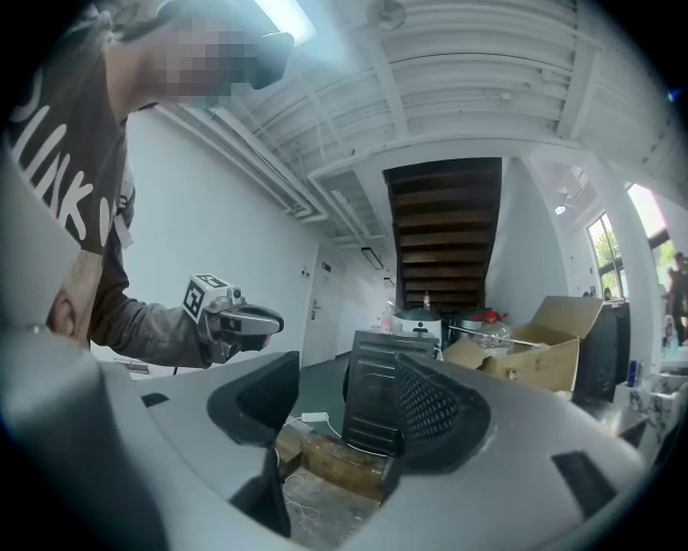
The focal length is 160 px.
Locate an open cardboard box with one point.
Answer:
(535, 354)

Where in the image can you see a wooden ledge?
(339, 463)

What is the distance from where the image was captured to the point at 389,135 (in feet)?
4.05

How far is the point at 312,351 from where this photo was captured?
8.222 feet

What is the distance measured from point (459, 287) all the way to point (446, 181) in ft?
5.06

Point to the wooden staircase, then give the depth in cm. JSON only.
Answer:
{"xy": [445, 232], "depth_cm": 183.3}

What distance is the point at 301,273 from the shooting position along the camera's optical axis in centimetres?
237.0

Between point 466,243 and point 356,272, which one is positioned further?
point 356,272

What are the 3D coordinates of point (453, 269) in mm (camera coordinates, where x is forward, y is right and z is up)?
(2081, 1564, 85)

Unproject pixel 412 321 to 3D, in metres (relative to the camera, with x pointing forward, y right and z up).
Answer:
(1.548, 0.692, -0.464)

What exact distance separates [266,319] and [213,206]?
1.66 meters

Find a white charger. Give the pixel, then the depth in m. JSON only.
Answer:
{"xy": [315, 417], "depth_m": 1.097}

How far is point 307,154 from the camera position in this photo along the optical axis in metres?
1.52

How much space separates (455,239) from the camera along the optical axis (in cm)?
176.3

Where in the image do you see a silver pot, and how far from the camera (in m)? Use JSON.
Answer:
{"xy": [419, 323], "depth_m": 1.506}

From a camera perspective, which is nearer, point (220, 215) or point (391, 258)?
point (220, 215)

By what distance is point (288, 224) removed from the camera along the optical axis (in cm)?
213.2

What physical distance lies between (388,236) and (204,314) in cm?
285.7

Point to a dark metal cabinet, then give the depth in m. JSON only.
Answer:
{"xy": [376, 396], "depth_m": 0.856}

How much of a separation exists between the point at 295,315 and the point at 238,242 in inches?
48.92

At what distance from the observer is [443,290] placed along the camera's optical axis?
2.28 m

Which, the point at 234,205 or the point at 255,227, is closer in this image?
the point at 234,205

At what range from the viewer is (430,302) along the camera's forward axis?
2.52m
